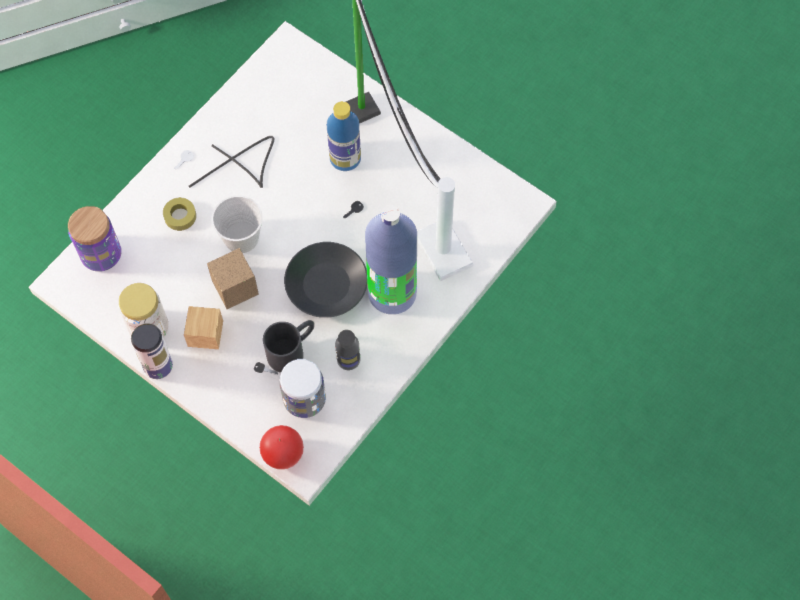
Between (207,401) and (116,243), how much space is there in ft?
1.099

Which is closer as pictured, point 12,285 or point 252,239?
point 252,239

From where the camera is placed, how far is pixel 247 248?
2.697 metres

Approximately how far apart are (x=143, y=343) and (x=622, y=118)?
1625mm

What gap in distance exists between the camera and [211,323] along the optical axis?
2.599m

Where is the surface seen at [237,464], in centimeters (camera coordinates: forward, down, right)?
(332.0, 36.8, -36.4)

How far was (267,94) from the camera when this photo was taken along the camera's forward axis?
2856mm

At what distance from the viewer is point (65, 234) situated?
3.557 metres

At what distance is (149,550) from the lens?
10.633ft

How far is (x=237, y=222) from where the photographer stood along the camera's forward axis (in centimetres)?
273.7

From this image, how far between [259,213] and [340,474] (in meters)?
0.848

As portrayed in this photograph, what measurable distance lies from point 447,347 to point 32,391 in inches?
37.65

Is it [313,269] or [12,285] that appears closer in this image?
[313,269]

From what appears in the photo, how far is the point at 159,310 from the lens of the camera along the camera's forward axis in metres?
2.564

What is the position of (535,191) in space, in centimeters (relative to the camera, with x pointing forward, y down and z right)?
(276.7, -20.2, 25.3)

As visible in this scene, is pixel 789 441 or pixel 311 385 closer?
pixel 311 385

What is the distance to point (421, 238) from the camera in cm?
271.1

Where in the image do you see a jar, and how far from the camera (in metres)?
[302, 388], 2.500 metres
